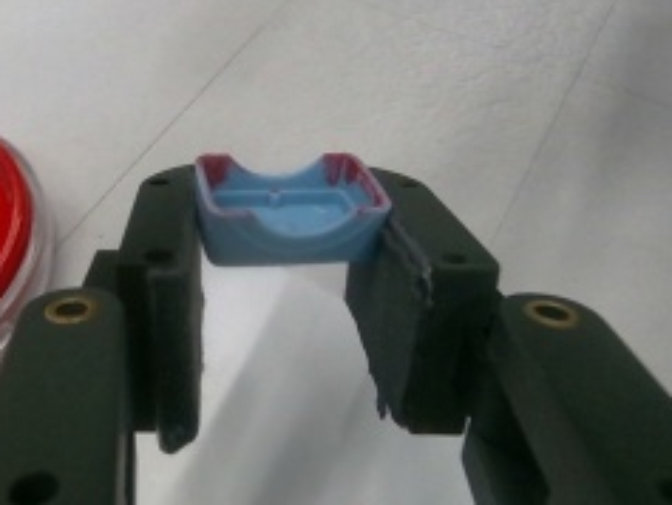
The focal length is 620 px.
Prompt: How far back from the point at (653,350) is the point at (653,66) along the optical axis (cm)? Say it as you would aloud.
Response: six centimetres

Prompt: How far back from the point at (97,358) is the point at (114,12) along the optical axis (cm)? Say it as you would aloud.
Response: fourteen centimetres

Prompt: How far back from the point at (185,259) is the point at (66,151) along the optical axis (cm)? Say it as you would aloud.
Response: nine centimetres

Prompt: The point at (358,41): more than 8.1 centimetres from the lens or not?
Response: yes

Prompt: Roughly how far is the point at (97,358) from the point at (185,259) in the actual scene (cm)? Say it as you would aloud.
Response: two centimetres

